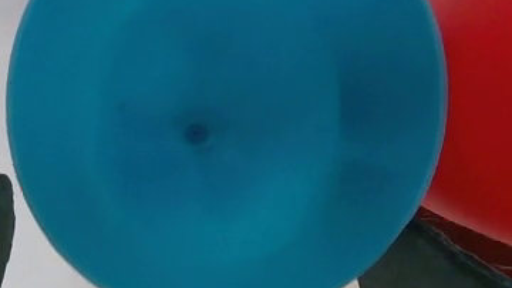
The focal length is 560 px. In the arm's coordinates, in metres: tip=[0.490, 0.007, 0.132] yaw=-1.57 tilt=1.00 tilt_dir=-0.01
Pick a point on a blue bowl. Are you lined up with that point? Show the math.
Blue bowl: at (228, 100)
Where the gripper would land if lowered straight down: (178, 188)
Gap right in the picture ≈ 0.010 m
Gap up in the picture ≈ 0.017 m
Picture right, in the arm's axes = (cos(yaw), sin(yaw)) = (cos(-1.57), sin(-1.57)) = (0.001, -1.000)
Picture up, in the arm's axes = (-sin(yaw), cos(yaw)) = (1.000, 0.001)
Move = gap right · picture right + gap up · picture up = 0.010 · (0.001, -1.000) + 0.017 · (1.000, 0.001) = (0.017, -0.010) m
Goal = tip + move = (0.490, 0.007) + (0.017, -0.010) = (0.507, -0.003) m
Length of the move = √(0.017² + (-0.010)²) = 0.01972 m
Lined up (within 0.02 m)? 0.01972 < 0.02, so yes
